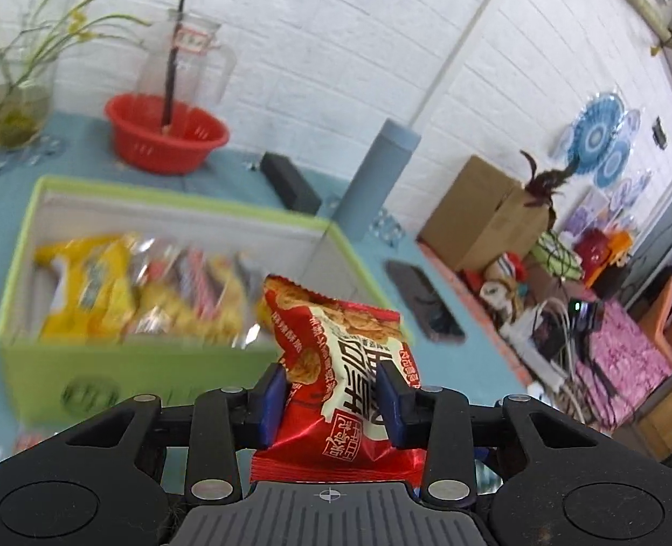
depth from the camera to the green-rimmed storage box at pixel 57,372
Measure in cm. approx. 16.9 cm
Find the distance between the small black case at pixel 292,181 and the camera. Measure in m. approx. 0.610 m
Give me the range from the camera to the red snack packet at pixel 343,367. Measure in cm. approx. 13.0 cm
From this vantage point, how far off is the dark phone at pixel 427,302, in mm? approx. 556 mm
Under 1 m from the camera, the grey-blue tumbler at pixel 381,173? yep
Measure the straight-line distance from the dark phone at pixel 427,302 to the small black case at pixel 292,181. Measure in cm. approx. 27.3 cm
